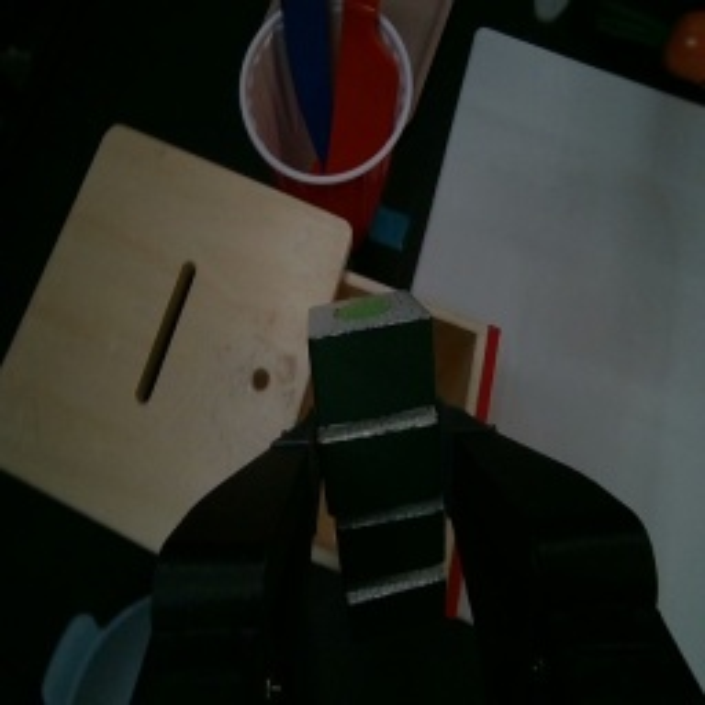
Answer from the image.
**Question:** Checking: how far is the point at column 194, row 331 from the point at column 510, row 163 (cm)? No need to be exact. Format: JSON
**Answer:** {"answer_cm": 29}

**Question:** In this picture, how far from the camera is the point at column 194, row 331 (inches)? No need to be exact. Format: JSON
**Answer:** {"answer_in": 9}

